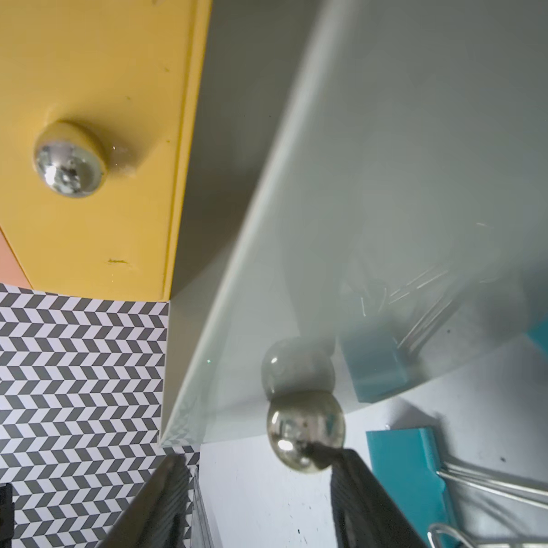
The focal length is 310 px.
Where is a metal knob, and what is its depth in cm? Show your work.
Position in the image: (68, 153)
Edge pixels: (49, 186), (91, 135)
Size in pixels = √((91 - 49)² + (186 - 135)²) = 66 px
True size ≈ 1.9 cm
Depth = focal length · true size / size in pixels = 310 · 1.9 / 66 = 8.9 cm
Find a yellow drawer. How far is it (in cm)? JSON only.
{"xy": [23, 65], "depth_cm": 7.4}
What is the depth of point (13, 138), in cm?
9.2
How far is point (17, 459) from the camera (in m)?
0.57
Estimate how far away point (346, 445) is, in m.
0.15
